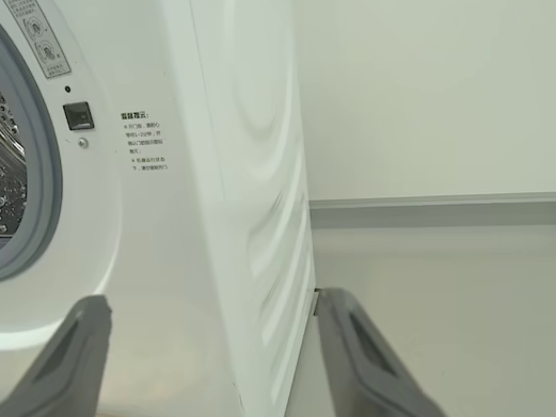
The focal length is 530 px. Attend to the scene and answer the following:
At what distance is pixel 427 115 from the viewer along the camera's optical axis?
1.01 meters

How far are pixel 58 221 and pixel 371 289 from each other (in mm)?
635

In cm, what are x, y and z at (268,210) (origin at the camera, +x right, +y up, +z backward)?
(-1.1, -0.3, -60.6)

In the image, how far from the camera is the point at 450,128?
3.356 feet

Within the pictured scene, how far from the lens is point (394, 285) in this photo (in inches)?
38.45

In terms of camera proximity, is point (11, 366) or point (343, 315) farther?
point (11, 366)

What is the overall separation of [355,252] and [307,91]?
0.34 meters

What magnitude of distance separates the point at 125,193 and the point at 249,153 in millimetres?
155

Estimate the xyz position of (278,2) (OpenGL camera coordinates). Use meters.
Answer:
(-0.001, 0.239, -0.628)

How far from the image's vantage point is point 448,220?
1.16 m

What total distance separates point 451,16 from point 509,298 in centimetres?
48.3

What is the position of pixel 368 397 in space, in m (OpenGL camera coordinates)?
(0.014, -0.030, -0.082)

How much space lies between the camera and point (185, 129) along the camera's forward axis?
1.262 feet

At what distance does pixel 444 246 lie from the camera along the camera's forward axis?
1.07 meters

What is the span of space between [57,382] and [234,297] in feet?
1.34

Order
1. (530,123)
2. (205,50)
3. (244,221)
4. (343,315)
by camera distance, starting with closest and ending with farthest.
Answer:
(343,315)
(205,50)
(244,221)
(530,123)

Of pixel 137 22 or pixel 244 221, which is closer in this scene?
pixel 137 22

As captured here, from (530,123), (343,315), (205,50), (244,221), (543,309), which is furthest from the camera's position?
(530,123)

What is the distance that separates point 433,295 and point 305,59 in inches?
18.88

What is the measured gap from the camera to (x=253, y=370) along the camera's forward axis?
54.1 cm

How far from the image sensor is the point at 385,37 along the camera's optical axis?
3.149 feet

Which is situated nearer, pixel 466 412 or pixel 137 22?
pixel 137 22

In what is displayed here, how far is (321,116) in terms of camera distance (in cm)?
103.0
